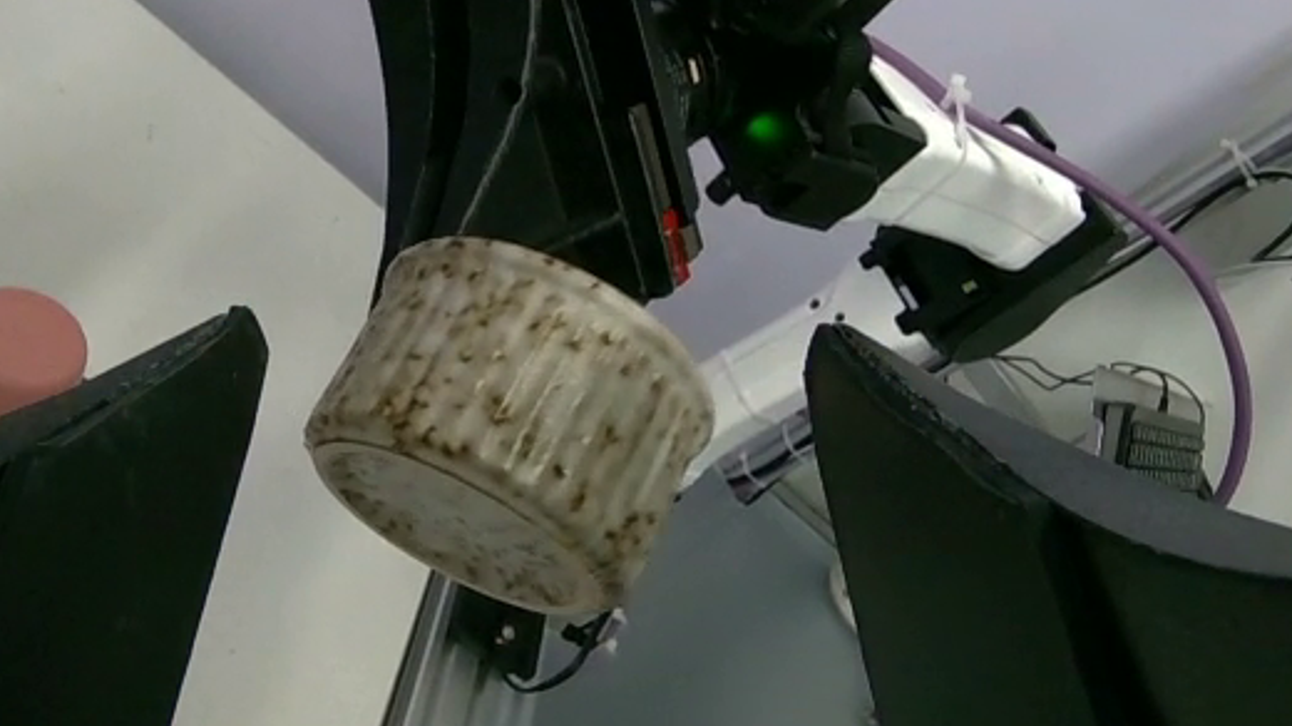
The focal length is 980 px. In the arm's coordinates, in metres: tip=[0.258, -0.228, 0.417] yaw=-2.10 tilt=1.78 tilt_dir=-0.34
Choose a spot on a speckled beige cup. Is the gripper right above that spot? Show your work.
Speckled beige cup: pixel (510, 421)
Spot straight below the gripper: (473, 390)
Gap right in the picture ≈ 0.006 m
Gap up in the picture ≈ -0.003 m
Picture right, in the arm's axes = (cos(yaw), sin(yaw)) = (cos(-2.10), sin(-2.10)) = (-0.505, -0.863)
Picture up, in the arm's axes = (-sin(yaw), cos(yaw)) = (0.863, -0.505)
Move = gap right × picture right + gap up × picture up = 0.006 × (-0.505, -0.863) + (-0.003) × (0.863, -0.505) = (-0.006, -0.004) m
New position = tip + move = (0.258, -0.228) + (-0.006, -0.004) = (0.252, -0.232) m
Length of the move = √((-0.006)² + (-0.004)²) = 0.007 m
Lined up (within 0.02 m)? 0.007 < 0.02, so yes
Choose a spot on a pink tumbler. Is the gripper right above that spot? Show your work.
Pink tumbler: pixel (8, 351)
Spot straight below the gripper: (473, 390)
Gap right in the picture ≈ -0.062 m
Gap up in the picture ≈ 0.176 m
Picture right, in the arm's axes = (cos(yaw), sin(yaw)) = (cos(-2.10), sin(-2.10)) = (-0.505, -0.863)
Picture up, in the arm's axes = (-sin(yaw), cos(yaw)) = (0.863, -0.505)
Move = gap right × picture right + gap up × picture up = -0.062 × (-0.505, -0.863) + 0.176 × (0.863, -0.505) = (0.183, -0.035) m
New position = tip + move = (0.258, -0.228) + (0.183, -0.035) = (0.441, -0.263) m
Length of the move = √(0.183² + (-0.035)²) = 0.186 m
Lined up (within 0.02 m)? 0.186 ≥ 0.02, so no
